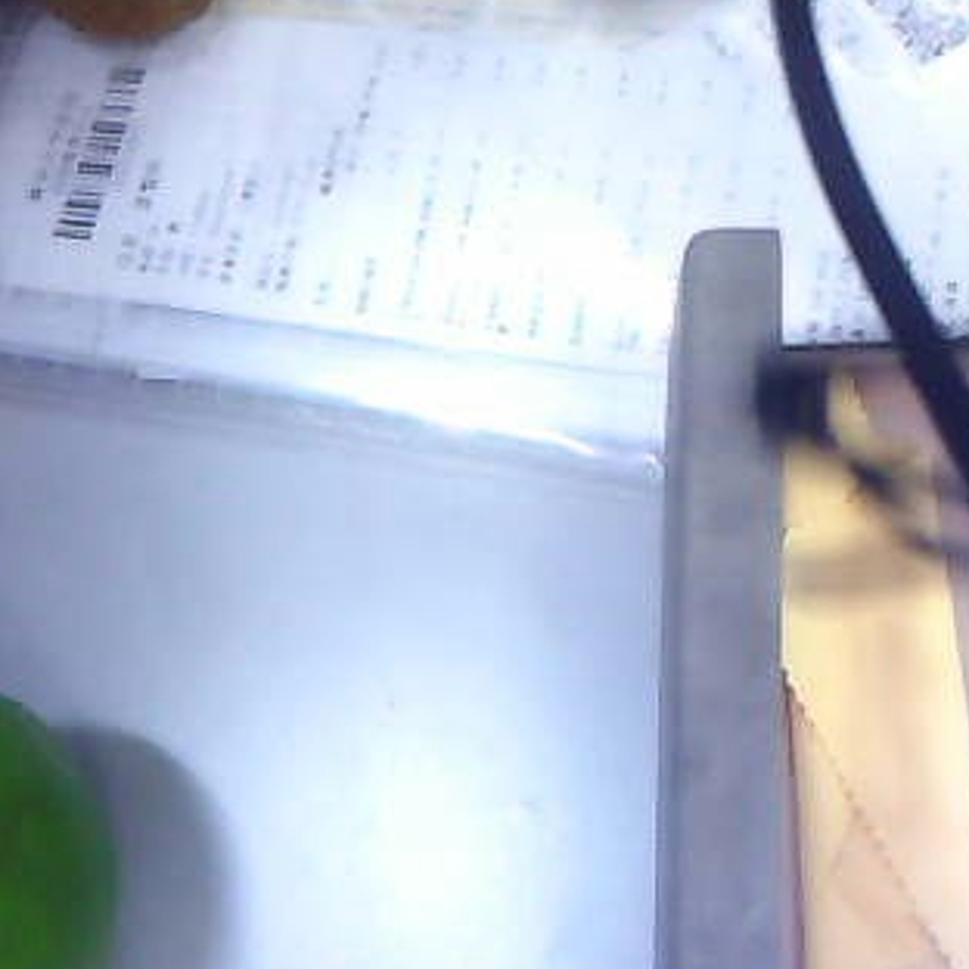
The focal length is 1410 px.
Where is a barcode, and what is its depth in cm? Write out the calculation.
Pixel: (107, 128)
Edge pixels: (70, 238), (129, 65)
Apparent size = sqrt((129 - 70)**2 + (238 - 65)**2) = 183 px
Physical size ~ 4.7 cm
Depth = focal length * physical size / apparent size = 1410 * 4.7 / 183 = 36.2 cm
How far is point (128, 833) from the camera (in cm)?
30.2
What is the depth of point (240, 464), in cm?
32.6
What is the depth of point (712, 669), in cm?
21.2
